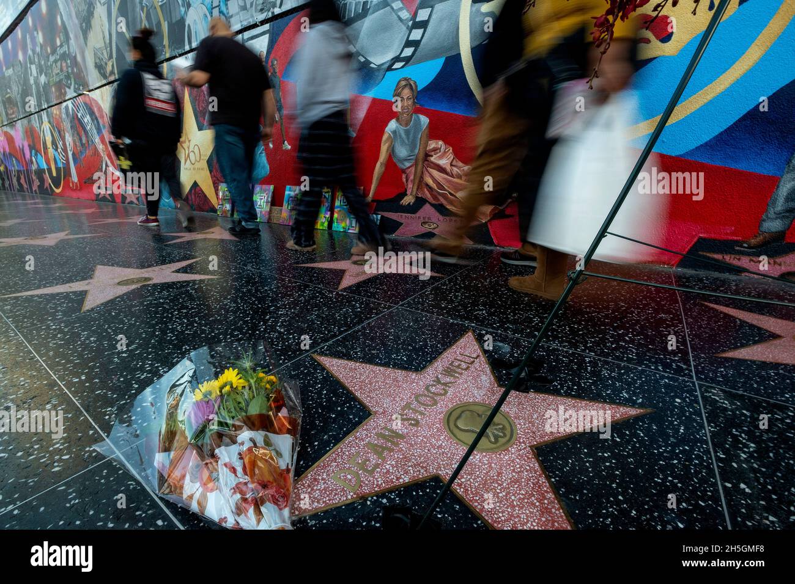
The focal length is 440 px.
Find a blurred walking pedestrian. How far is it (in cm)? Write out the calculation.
Location: (235, 113)
Edges: (220, 16), (252, 234)
Span in the image = sqrt((252 - 220)^2 + (234 - 16)^2) = 220 px
Physical span: about 146.8 cm
Depth = focal length * physical span / span in the image = 440 * 146.8 / 220 = 293.6 cm
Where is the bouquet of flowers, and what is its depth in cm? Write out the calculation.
Location: (219, 437)
Edges: (170, 372), (286, 528)
Span in the image = sqrt((286 - 170)^2 + (528 - 372)^2) = 194 px
Physical span: about 41.0 cm
Depth = focal length * physical span / span in the image = 440 * 41.0 / 194 = 93.0 cm
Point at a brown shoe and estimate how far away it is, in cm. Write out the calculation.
Location: (545, 275)
Edges: (522, 292), (567, 256)
Span in the image = sqrt((567 - 522)^2 + (292 - 256)^2) = 58 px
Physical span: about 25.1 cm
Depth = focal length * physical span / span in the image = 440 * 25.1 / 58 = 190.4 cm
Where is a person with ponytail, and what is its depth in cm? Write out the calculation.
Location: (148, 127)
Edges: (136, 35), (158, 224)
Span in the image = sqrt((158 - 136)^2 + (224 - 35)^2) = 190 px
Physical span: about 147.5 cm
Depth = focal length * physical span / span in the image = 440 * 147.5 / 190 = 341.6 cm
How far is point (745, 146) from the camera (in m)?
2.131
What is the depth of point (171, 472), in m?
0.912
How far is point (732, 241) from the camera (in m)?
2.222
